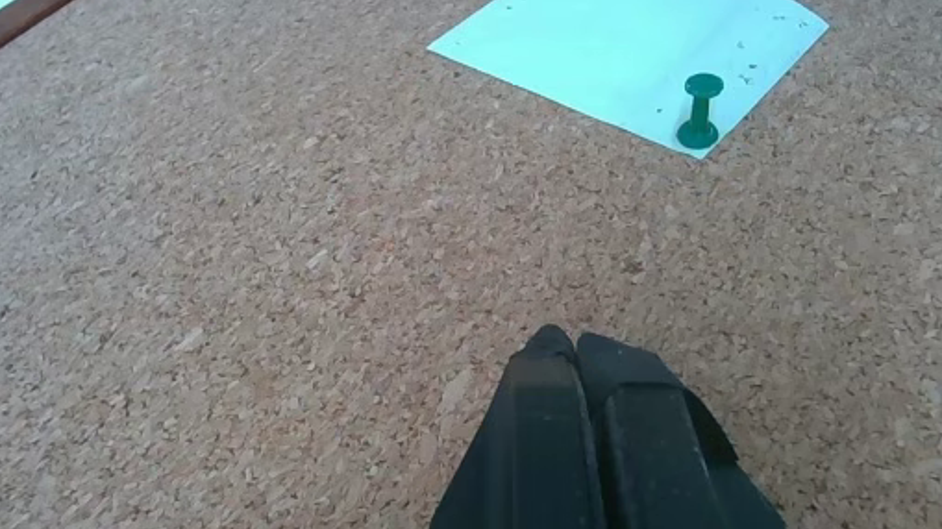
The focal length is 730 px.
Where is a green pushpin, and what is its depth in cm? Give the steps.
Position in the image: (702, 111)
Edges: (697, 149), (703, 73)
Span in the image = √((703 - 697)² + (149 - 73)²) = 76 px
Physical span ≈ 1.4 cm
Depth = focal length × physical span / span in the image = 730 × 1.4 / 76 = 13.4 cm
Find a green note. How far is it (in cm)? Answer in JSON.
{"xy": [624, 24], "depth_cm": 16.2}
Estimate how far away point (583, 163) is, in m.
0.13
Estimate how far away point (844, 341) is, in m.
0.10
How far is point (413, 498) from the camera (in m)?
0.10
